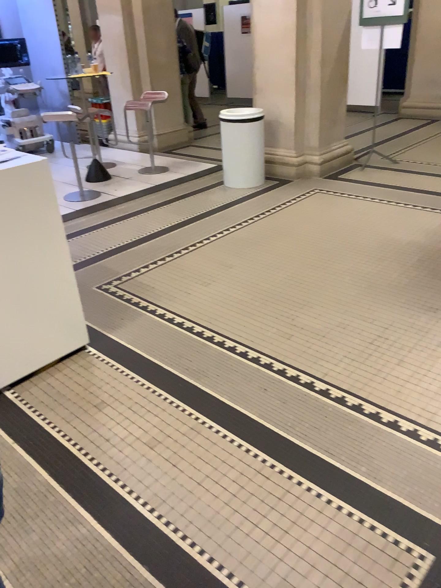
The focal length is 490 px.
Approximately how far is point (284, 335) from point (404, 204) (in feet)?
7.91

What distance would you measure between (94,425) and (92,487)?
339 millimetres

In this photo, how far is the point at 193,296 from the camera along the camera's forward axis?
3.06 m

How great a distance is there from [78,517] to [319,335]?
4.82ft

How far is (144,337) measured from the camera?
8.81 feet

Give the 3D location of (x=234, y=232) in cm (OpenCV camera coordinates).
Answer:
(11, -49, 402)

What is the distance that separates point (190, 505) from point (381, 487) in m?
0.67

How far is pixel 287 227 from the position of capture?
4.03 m

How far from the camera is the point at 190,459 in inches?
74.3

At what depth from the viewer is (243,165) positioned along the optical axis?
16.2ft

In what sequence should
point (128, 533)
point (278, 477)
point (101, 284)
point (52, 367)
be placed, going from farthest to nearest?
point (101, 284) > point (52, 367) > point (278, 477) > point (128, 533)

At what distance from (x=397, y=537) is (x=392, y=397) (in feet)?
2.25

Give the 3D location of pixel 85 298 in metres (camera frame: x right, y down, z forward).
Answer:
(-0.87, 0.04, 3.12)

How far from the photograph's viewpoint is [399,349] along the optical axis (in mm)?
2438

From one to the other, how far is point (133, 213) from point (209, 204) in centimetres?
72

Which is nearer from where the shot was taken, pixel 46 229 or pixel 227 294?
pixel 46 229

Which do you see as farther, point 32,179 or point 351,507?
point 32,179

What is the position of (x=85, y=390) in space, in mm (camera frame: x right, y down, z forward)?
(-641, 461, 2301)

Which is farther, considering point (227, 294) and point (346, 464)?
point (227, 294)

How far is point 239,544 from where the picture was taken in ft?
5.09

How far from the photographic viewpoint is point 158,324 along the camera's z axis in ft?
9.20

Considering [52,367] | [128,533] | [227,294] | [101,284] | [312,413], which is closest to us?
[128,533]

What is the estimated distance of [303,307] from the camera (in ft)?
9.38
